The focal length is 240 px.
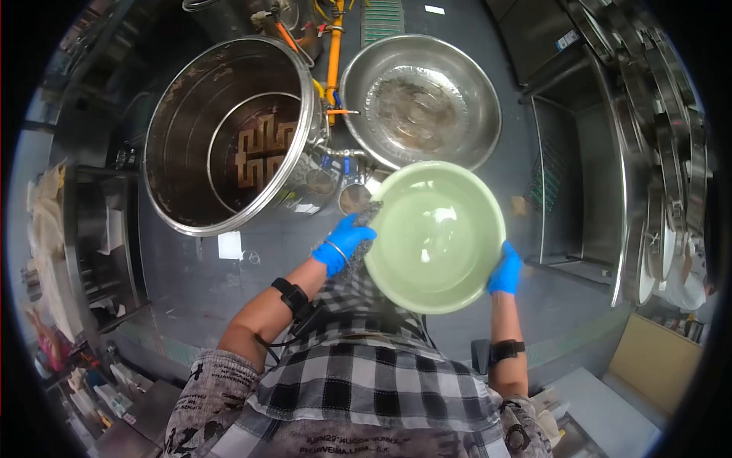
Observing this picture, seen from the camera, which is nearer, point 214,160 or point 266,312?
point 266,312

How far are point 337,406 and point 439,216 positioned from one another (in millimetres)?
465

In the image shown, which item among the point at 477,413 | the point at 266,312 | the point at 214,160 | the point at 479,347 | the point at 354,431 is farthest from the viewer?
the point at 214,160

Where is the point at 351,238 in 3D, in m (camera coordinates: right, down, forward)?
(-0.026, 0.015, 0.410)

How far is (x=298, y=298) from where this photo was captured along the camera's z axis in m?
0.346

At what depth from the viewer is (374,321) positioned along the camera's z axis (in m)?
0.415

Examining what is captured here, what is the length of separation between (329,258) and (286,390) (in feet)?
0.802

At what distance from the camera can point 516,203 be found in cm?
127.8

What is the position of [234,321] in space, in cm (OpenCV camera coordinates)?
(-19.3, 13.5, 28.8)

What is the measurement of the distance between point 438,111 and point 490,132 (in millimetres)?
329

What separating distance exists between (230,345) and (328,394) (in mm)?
163

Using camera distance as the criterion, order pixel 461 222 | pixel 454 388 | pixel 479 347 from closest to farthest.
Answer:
pixel 454 388
pixel 479 347
pixel 461 222

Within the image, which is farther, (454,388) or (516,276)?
(516,276)

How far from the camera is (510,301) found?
0.381 metres

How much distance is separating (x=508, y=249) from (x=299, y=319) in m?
0.434

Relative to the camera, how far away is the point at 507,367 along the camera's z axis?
30.6cm

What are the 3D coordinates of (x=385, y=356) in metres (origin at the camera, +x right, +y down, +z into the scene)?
(0.020, 0.135, 0.225)

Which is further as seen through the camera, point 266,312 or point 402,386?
point 266,312

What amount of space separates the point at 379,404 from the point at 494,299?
0.348 m

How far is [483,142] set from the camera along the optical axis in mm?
1056

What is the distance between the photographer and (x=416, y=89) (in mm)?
1178

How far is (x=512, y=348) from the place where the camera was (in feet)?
1.057

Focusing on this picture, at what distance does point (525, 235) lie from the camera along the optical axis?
129.1 cm
